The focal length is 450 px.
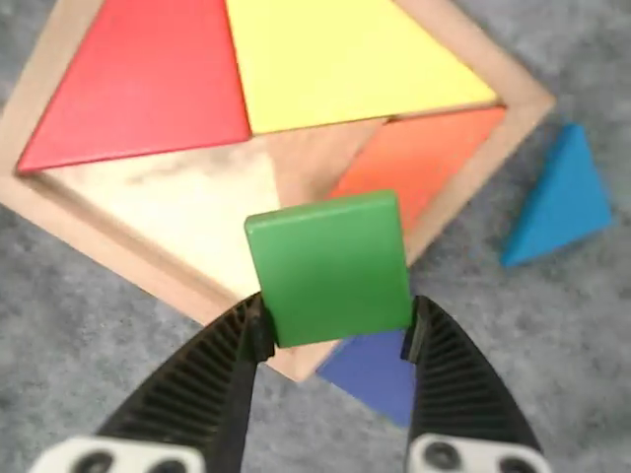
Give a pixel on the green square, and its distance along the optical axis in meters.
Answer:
[327,264], 0.113 meters

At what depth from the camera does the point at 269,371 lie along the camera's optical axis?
0.552 feet

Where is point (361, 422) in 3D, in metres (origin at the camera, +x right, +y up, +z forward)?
(0.020, -0.075, 0.176)

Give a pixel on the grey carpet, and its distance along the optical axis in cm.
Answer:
(80, 336), 16.3 cm

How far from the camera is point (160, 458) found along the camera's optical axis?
2.81 inches

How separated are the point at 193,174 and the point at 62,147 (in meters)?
0.04

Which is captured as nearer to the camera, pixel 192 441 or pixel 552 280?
pixel 192 441

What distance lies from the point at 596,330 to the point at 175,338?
0.503 feet

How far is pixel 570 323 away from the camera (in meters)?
0.16

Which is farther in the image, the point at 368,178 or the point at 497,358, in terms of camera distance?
the point at 497,358

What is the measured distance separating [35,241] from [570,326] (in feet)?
0.62

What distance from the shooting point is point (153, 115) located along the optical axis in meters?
0.13

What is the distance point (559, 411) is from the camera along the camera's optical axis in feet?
0.58

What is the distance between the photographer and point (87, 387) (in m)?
0.17

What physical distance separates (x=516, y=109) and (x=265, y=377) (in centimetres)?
12.4

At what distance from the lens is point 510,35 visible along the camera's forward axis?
128mm

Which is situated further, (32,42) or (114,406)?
(114,406)

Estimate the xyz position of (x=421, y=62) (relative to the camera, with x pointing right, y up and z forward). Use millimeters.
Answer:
(30, 46, 121)

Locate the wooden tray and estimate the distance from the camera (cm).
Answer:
(531,101), 12.6 cm

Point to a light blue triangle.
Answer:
[562, 197]

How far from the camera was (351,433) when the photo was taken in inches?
7.01
